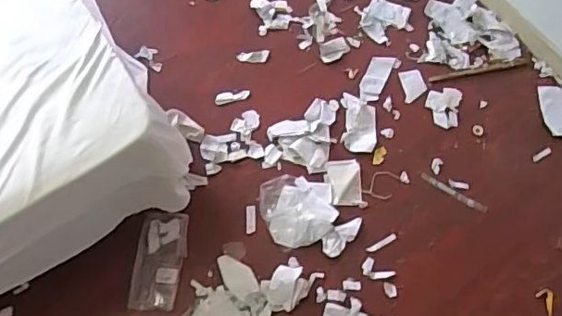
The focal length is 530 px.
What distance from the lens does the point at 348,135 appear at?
174.8 centimetres

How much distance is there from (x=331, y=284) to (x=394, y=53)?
0.866 metres

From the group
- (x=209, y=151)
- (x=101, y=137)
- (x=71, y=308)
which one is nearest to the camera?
(x=101, y=137)

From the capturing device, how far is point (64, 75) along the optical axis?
4.260ft

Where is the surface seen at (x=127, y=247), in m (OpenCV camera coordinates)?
(-0.443, 0.258, 1.580)

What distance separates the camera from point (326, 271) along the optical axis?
61.47 inches

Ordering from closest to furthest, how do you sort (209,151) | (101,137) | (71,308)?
(101,137) < (71,308) < (209,151)

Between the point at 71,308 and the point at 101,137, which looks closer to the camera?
the point at 101,137

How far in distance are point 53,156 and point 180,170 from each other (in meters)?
0.302

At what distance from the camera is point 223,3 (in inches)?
79.16

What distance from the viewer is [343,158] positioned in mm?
1719

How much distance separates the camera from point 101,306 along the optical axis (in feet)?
4.987

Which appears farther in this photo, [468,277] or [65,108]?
[468,277]

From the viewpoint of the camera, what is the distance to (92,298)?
5.012 ft

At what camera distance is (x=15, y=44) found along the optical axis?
1393mm

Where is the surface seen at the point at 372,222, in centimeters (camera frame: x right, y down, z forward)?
(28.3, 19.9, 164.2)

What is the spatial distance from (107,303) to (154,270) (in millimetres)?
149

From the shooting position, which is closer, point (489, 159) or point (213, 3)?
point (489, 159)

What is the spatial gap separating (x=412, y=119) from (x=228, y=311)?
863mm

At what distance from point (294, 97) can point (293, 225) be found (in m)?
0.453

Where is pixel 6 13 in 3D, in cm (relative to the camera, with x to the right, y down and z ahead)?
(-73.8, -38.9, 146.1)

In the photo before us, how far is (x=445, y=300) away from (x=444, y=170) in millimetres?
406

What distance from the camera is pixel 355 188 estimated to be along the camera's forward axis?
167.0 centimetres
